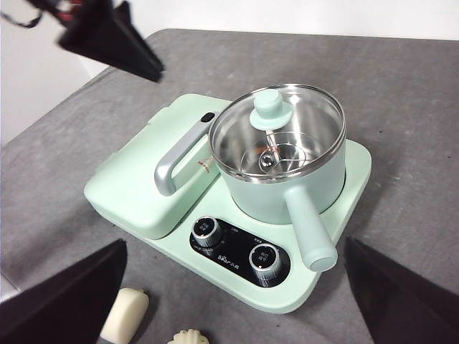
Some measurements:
For a straight-on approach to the smooth cream-white block bun at (130,307), shift the end effector 0.128 meters to the left and 0.225 meters down.
In camera coordinates, the smooth cream-white block bun at (130,307) has a depth of 0.394 meters.
